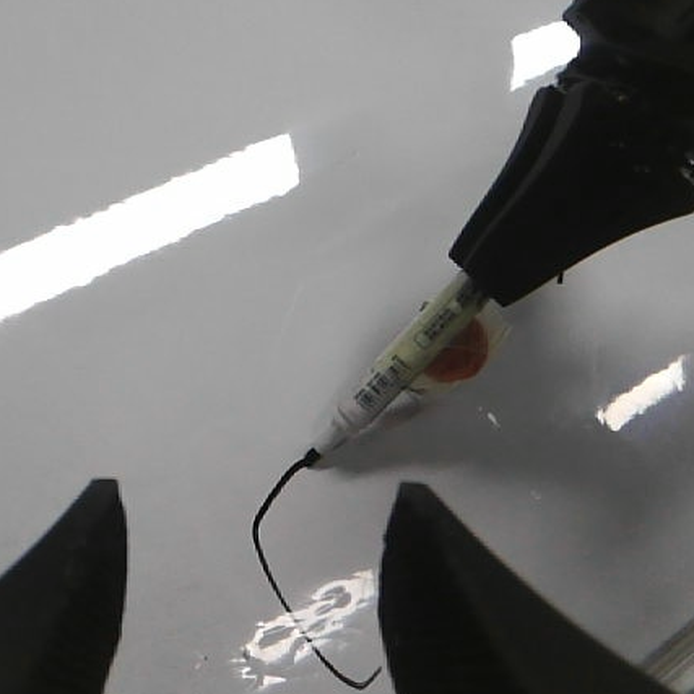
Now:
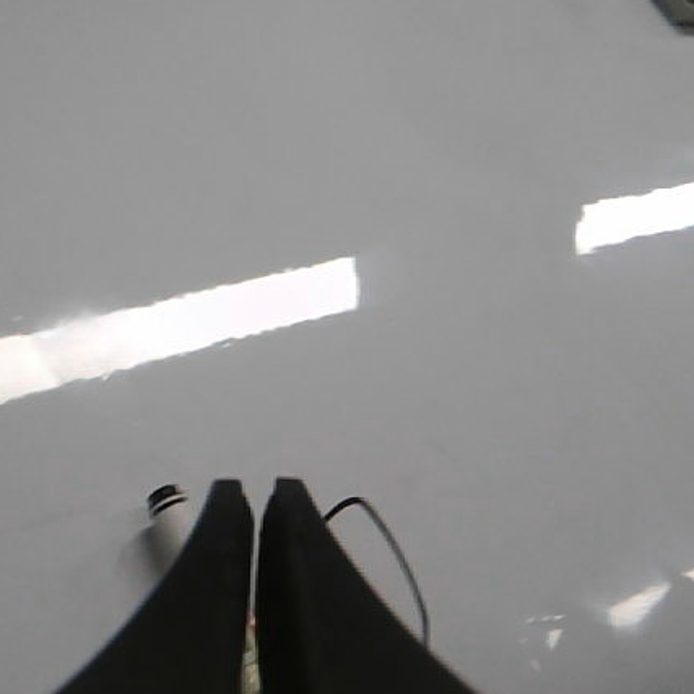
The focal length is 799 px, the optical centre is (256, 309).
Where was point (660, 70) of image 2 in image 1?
out of view
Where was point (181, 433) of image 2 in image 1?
[73, 394]
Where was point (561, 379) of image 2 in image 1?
hidden
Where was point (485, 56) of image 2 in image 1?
out of view
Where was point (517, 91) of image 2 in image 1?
out of view
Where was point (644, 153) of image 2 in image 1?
out of view
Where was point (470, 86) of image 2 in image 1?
out of view
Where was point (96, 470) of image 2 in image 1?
out of view
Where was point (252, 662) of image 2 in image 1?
on the gripper
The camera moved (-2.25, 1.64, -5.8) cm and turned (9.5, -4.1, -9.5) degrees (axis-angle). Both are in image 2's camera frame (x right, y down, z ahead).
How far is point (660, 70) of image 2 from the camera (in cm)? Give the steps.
In image 1: out of view, so can't triangulate
Depth by eye ≈ 60.0 cm
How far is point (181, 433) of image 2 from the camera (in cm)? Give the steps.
In image 1: (73, 394)
Lens distortion: small
Corrected for the turn = (73, 394) rotated by (-9.5, 4.1, 9.5) degrees = (105, 501)
Shift in x = 105 − 181 = -76 px
Pixels from centre = 105 − 256 = -151 px
Depth = (focal length × move right − pixels from centre × move ahead) ÷ shift = (799 × (-2.25) − (-151) × (-5.8)) ÷ (-76) = (-1797.75 − 875.8) ÷ (-76) = -2673.55 ÷ (-76) = 35.2 cm
